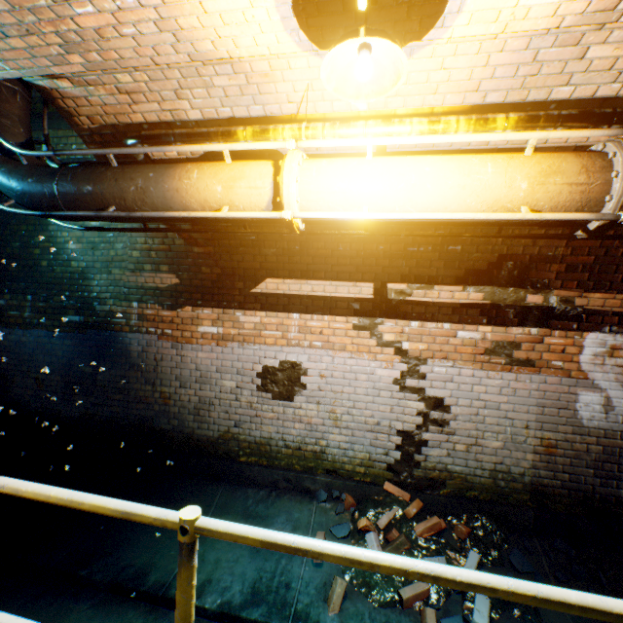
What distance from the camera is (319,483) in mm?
4035

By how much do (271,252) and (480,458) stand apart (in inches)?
142

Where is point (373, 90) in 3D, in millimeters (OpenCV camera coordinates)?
(384, -1377, 1937)

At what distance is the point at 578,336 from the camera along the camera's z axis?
353 centimetres

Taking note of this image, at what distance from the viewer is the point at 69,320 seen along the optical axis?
486 centimetres

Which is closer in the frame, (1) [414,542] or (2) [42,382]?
(1) [414,542]

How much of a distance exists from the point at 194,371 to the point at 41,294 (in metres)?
2.89

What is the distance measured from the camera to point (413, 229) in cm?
352

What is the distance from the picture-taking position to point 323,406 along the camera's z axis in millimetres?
4125

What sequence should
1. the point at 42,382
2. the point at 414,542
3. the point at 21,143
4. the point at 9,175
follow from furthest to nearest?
the point at 42,382
the point at 414,542
the point at 21,143
the point at 9,175

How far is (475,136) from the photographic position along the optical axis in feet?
6.43

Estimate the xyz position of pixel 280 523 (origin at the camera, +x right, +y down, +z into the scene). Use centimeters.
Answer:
(-37, 254, 373)

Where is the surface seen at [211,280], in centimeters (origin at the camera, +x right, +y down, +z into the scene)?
(-137, -42, 429)

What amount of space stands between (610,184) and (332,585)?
3.92 meters

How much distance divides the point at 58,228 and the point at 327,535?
5838 mm

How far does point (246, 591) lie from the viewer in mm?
3012

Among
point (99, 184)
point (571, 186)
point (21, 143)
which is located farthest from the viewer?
point (21, 143)

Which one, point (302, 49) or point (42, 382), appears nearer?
point (302, 49)

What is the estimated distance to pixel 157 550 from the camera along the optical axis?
3.41 metres

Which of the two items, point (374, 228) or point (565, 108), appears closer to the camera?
point (565, 108)

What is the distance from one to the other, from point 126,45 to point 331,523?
495 cm

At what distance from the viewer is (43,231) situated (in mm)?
4945

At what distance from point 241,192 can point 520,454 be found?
4.18 meters
